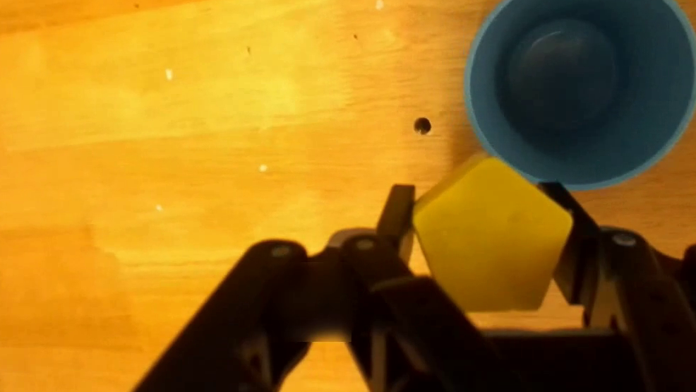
Q: Pixel (565,44) closer than 200mm to the lens? Reply YES or NO.
A: NO.
Q: how far pixel (573,187) from pixel (565,44)
(in millimetres) Leave out the unit.
A: 106
Q: Which is nearest the camera out of pixel (69,98) and pixel (573,187)?
A: pixel (573,187)
Q: Tell me the depth offset from pixel (440,252) to pixel (455,155). (in millimetres) Leave out the unit.
A: 153
Q: how far away is pixel (246,66) from the camera in this shot
(in millimetres) Leave out the unit.
A: 330
